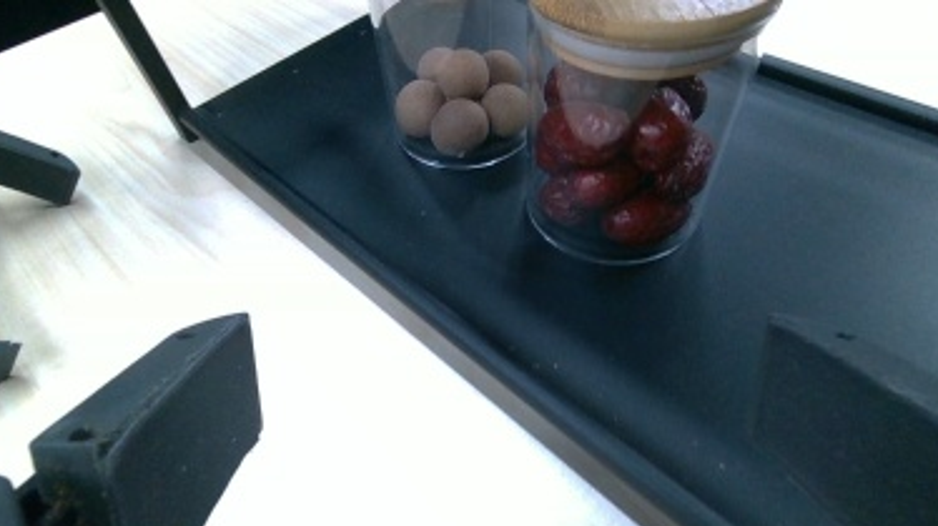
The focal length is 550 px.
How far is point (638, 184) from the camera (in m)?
0.168
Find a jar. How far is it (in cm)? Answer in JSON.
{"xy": [643, 71], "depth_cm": 13.2}
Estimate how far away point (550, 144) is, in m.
0.167
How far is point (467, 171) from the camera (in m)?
0.227
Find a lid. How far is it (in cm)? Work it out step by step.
Pixel: (628, 38)
Endpoints: (548, 40), (746, 40)
Apparent size = 746 - 548 = 198 px
Real size ≈ 4.6 cm
Distance from the camera = focal length · real size / apparent size = 550 · 4.6 / 198 = 12.8 cm
